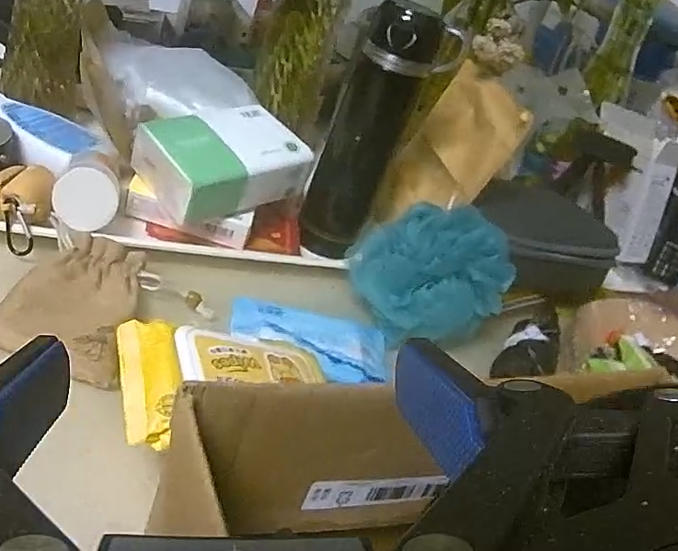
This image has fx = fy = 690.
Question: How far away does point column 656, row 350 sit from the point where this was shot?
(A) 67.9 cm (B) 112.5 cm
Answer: A

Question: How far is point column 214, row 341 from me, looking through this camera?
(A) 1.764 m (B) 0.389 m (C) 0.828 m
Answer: B

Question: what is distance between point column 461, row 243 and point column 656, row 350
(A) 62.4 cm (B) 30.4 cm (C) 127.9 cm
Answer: B

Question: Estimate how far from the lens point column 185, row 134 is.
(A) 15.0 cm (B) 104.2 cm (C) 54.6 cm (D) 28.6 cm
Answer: C

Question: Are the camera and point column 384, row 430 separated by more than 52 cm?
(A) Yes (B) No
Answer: B

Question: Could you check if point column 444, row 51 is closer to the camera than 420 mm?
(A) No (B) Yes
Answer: A

